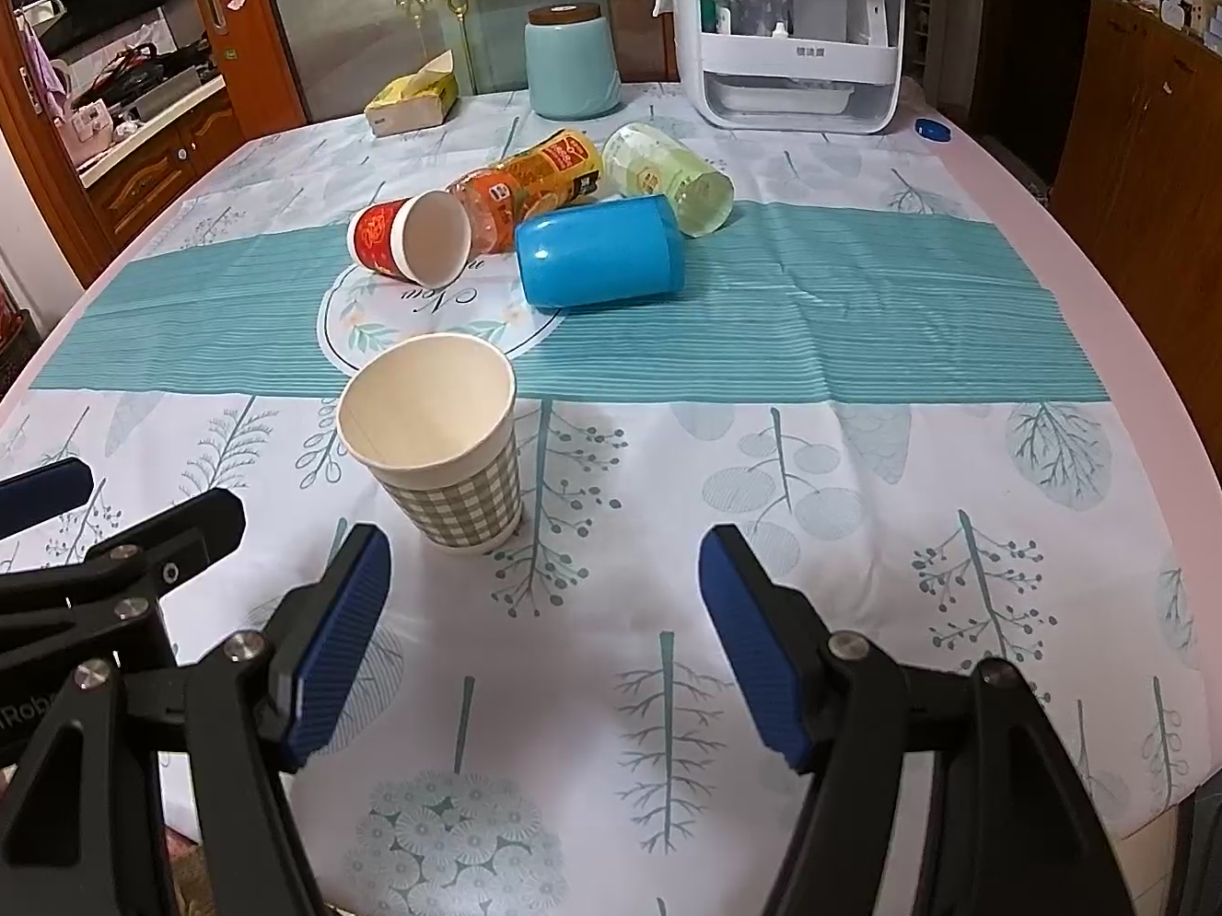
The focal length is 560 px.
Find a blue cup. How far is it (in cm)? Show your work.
Pixel: (611, 250)
Edge pixels: (519, 266), (682, 240)
Size in the image = √((682 − 519)² + (266 − 240)²) = 165 px
Real size ≈ 10.0 cm
Distance = focal length × real size / size in the image = 560 × 10.0 / 165 = 33.9 cm
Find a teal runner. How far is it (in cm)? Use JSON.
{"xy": [800, 305], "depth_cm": 34.4}
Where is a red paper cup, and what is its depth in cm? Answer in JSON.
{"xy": [416, 238], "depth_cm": 37.2}
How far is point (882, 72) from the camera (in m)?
0.459
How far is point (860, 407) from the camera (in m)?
0.281
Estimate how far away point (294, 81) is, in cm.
76.8
